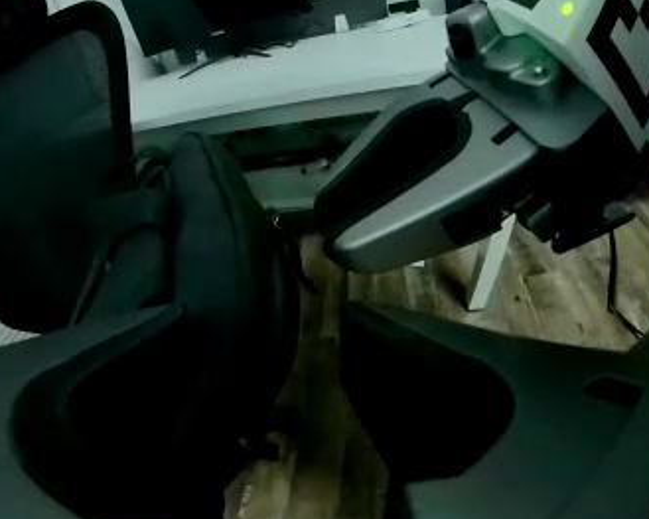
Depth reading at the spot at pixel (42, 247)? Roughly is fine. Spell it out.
Sixteen inches.
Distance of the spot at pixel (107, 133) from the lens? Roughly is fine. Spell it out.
Fourteen inches.
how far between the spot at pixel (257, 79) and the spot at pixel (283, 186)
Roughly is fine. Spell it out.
Forty inches.
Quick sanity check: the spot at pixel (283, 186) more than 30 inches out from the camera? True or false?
True.
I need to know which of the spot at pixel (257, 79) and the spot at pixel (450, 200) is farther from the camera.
The spot at pixel (257, 79).
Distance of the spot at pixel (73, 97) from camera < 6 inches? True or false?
False.
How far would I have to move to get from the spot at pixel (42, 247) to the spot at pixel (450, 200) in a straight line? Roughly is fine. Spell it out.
Twenty-four inches.
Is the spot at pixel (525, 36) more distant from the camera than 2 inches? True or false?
True.
